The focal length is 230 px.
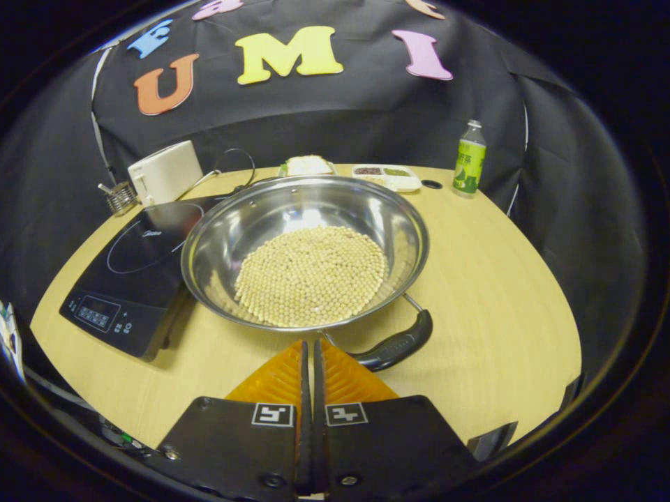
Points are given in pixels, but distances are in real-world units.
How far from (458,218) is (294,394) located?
1.414 feet

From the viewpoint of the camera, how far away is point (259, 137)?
0.652 metres

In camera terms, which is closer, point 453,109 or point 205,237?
point 205,237

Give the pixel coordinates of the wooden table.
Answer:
(487, 293)

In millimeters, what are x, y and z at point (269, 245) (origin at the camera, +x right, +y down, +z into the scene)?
(-93, -10, 309)

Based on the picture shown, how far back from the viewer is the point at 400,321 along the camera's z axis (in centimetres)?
22.8

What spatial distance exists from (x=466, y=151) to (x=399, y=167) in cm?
22.7

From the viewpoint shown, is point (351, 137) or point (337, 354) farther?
point (351, 137)

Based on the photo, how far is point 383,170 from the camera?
56.6cm

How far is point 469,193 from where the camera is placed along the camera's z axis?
447 millimetres

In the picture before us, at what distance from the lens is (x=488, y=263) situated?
0.289 metres

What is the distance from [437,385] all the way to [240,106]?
0.910 m

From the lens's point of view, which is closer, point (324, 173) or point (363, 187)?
point (363, 187)

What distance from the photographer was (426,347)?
0.653ft

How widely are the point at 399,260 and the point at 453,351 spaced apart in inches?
5.29

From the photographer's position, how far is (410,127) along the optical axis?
64.9 centimetres

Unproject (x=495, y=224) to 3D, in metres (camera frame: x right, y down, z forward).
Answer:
(0.333, -0.064, 0.372)

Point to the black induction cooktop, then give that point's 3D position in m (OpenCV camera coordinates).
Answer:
(131, 272), at (-0.277, 0.032, 0.213)

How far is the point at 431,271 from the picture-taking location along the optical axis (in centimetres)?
28.6
